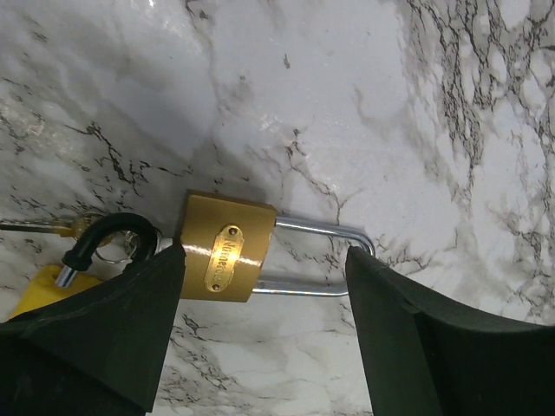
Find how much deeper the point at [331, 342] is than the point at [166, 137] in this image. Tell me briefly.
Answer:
Something like 3.6 inches.
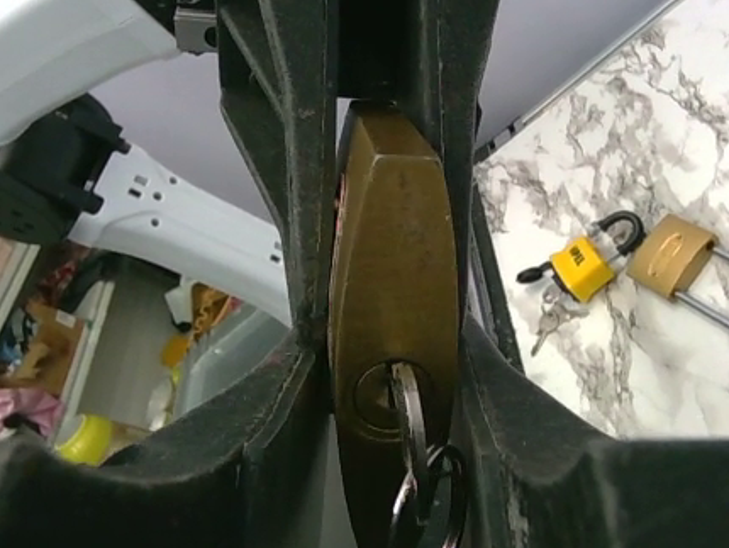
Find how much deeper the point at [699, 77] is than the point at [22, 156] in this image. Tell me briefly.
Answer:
Something like 4.8 inches.
